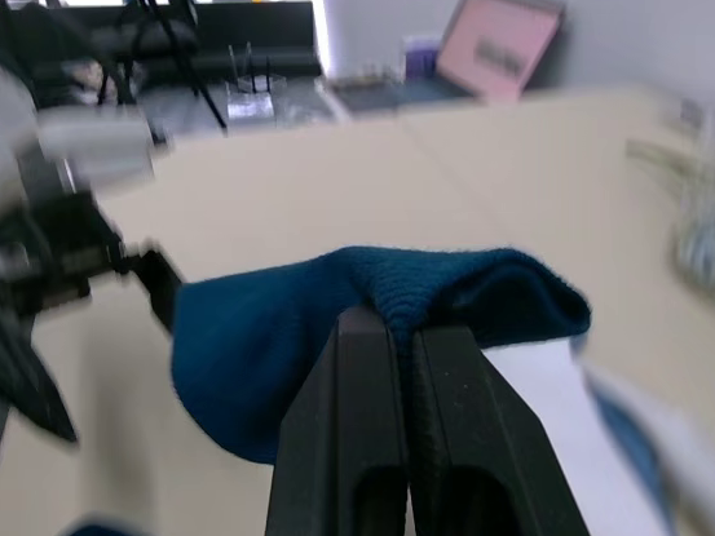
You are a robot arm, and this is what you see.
Depth reading at the surface at <389, 291> in mm? Leave out the unit. 85
The surface at <552, 41> vs the surface at <93, 257>, which is nearer the lens? surface at <93, 257>
How far off is the surface at <282, 521> from whoever took this picture in mm? Leave out the unit. 58
what depth is the surface at <212, 408> at
[mm] Leave out the unit. 118
